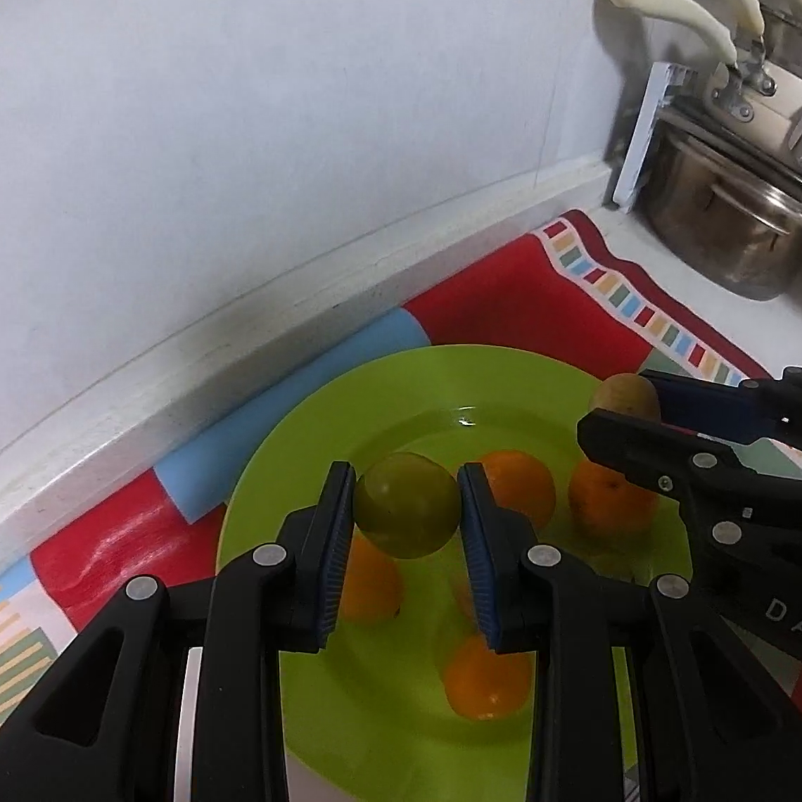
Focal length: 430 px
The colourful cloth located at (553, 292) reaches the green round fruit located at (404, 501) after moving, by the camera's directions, 9.8cm to the left, 8.1cm down and 17.2cm back.
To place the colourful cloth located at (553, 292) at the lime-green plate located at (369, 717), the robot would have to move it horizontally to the left in the image.
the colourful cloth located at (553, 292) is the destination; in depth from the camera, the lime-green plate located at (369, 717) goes farther
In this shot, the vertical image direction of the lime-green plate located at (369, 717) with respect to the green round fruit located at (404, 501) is down.
